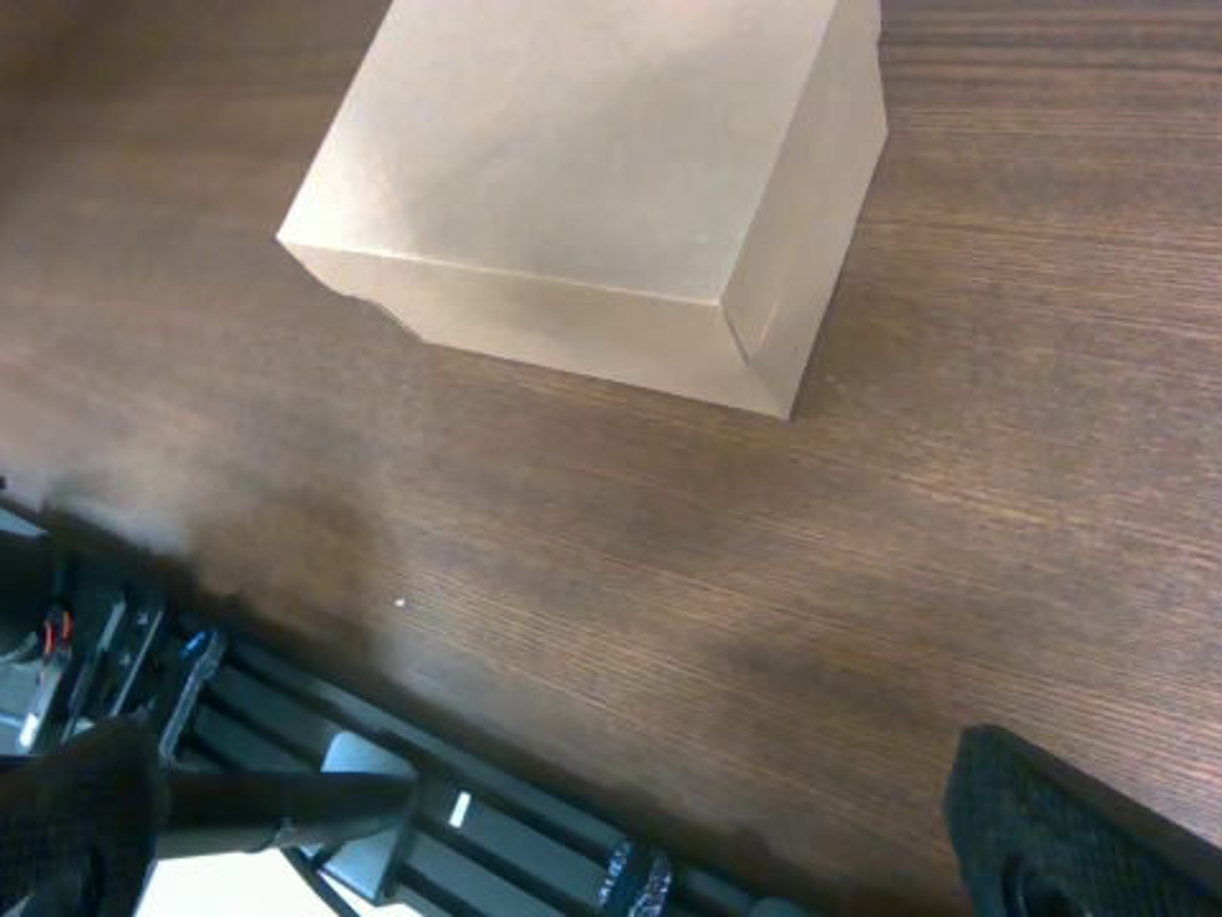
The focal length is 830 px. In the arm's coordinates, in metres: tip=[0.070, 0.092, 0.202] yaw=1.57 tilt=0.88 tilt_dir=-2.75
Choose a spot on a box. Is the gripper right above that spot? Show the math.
Box: pixel (596, 164)
Where the gripper would land: (827, 771)
Gap right in the image ≈ -0.039 m
Gap up in the image ≈ 0.185 m
Image right, in the arm's axes = (cos(yaw), sin(yaw)) = (cos(1.57), sin(1.57)) = (0.001, 1.000)
Image up, in the arm's axes = (-sin(yaw), cos(yaw)) = (-1.000, 0.001)
Move = gap right * image right + gap up * image up = -0.039 * (0.001, 1.000) + 0.185 * (-1.000, 0.001) = (-0.185, -0.039) m
Target = tip + move = (0.070, 0.092) + (-0.185, -0.039) = (-0.115, 0.053) m
Length of the move = sqrt((-0.185)^2 + (-0.039)^2) = 0.189 m
Lined up (within 0.02 m)? 0.189 >= 0.02, so no
